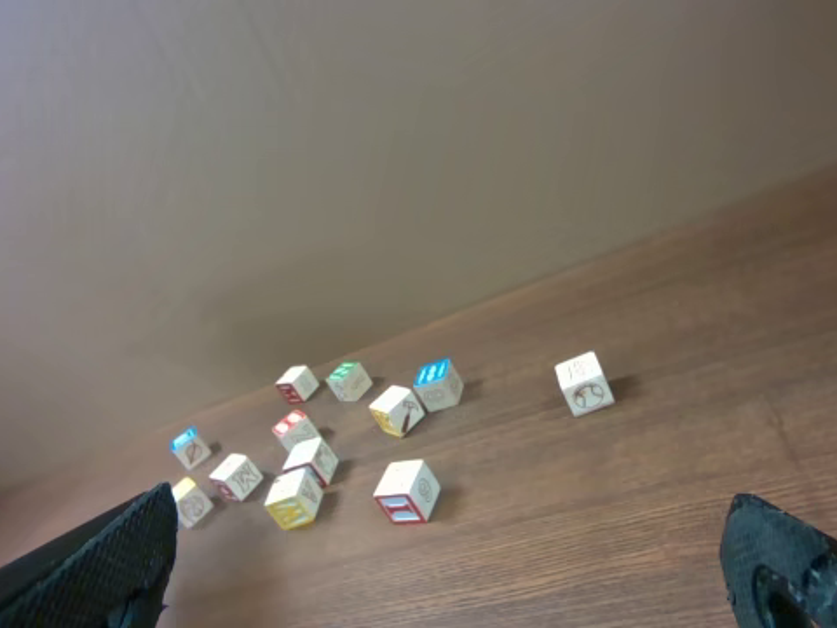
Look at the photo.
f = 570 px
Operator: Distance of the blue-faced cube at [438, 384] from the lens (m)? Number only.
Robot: 0.474
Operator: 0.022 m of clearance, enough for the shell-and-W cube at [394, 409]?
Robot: No
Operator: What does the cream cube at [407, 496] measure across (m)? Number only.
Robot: 0.040
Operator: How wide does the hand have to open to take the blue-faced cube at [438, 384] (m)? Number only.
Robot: 0.035
